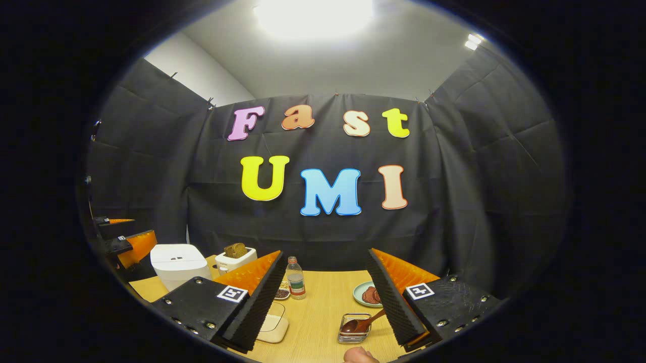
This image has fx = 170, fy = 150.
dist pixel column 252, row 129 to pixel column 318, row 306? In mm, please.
1236 mm

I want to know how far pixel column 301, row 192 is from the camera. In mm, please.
965 mm

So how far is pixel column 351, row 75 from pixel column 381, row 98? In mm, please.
1506 mm

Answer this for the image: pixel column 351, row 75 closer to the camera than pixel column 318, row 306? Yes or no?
no

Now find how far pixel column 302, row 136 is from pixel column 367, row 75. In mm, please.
2053 mm

